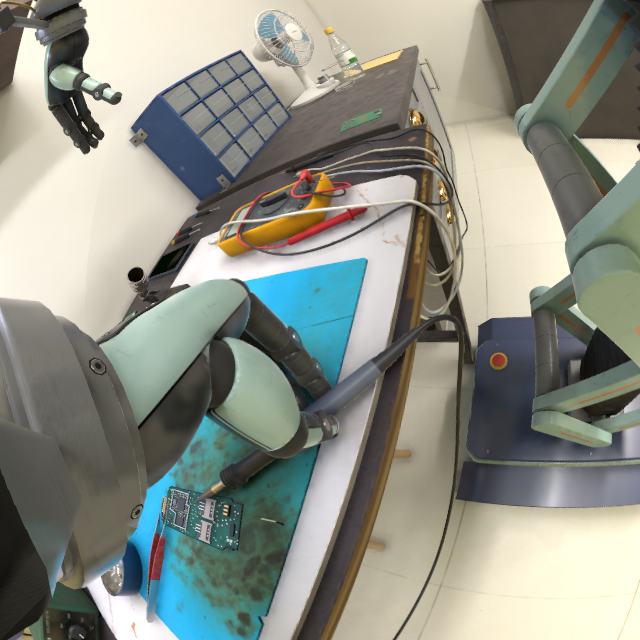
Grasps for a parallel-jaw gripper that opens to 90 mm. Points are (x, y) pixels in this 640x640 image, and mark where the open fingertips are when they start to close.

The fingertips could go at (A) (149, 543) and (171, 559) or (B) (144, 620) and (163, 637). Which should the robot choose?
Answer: A

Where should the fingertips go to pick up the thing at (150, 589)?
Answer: [[146, 545], [175, 563]]

